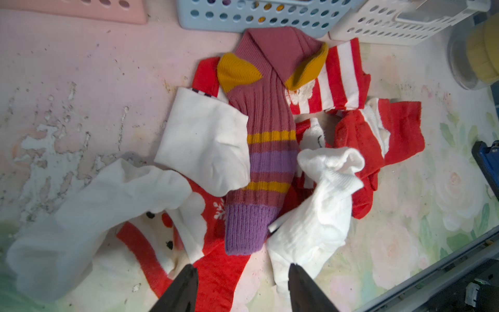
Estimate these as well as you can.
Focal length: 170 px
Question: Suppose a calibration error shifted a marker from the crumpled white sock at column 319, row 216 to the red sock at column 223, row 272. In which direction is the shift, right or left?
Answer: left

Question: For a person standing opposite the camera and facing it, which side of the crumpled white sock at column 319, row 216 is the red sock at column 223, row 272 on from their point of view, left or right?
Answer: right

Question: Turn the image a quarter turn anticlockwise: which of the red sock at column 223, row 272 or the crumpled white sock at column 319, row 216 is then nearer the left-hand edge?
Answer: the crumpled white sock

